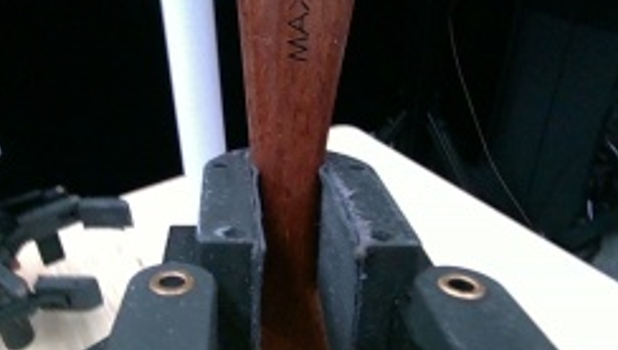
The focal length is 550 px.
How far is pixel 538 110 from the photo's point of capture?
4.582 feet

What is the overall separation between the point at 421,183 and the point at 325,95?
532 mm

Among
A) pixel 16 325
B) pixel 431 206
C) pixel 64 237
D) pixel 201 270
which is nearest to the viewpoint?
pixel 201 270

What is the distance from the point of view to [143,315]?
0.198 ft

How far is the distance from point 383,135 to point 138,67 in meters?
0.736

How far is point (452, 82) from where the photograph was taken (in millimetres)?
1516

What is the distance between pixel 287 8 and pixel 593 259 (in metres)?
1.636

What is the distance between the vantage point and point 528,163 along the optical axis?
1.471 m

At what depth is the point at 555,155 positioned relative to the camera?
140.9 cm

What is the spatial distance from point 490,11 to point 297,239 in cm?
140.0

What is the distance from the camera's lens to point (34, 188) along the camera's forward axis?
43.05 inches

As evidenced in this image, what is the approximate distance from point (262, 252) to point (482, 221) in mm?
511

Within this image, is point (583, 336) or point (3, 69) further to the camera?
point (3, 69)

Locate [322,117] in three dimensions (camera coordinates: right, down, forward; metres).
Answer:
(0.002, -0.009, 0.089)

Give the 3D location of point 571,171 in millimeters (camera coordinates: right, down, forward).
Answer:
(609, -11, 1397)

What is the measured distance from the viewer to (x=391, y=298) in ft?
0.247

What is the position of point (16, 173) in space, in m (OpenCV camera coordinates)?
(-0.603, -0.002, 1.060)

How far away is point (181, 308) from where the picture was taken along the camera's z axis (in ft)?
0.203

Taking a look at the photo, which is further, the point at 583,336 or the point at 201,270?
the point at 583,336

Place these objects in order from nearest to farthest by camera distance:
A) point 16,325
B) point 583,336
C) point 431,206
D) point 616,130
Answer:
point 16,325 < point 583,336 < point 431,206 < point 616,130

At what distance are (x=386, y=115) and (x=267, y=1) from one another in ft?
5.051

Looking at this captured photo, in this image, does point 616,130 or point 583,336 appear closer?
point 583,336

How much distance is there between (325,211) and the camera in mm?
93
